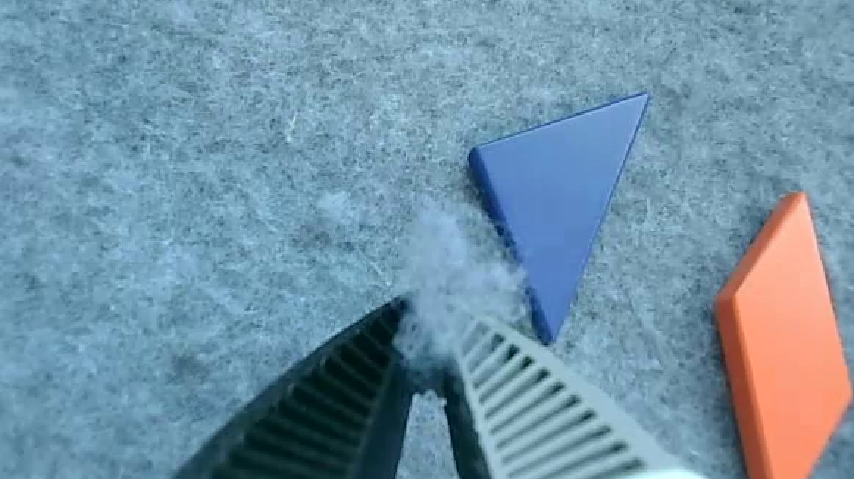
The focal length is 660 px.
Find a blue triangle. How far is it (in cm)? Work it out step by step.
Location: (559, 187)
Edge pixels: (470, 171), (601, 220)
Apparent size = √((601 − 470)² + (220 − 171)²) = 140 px
True size ≈ 3.1 cm
Depth = focal length × true size ÷ apparent size = 660 × 3.1 ÷ 140 = 14.6 cm
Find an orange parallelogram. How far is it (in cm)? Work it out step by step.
Location: (782, 350)
Edge pixels: (725, 370), (843, 346)
Apparent size = √((843 − 725)² + (370 − 346)²) = 120 px
True size ≈ 2.7 cm
Depth = focal length × true size ÷ apparent size = 660 × 2.7 ÷ 120 = 14.9 cm
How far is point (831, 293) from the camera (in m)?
0.16
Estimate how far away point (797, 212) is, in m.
0.15
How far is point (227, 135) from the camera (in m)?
0.15
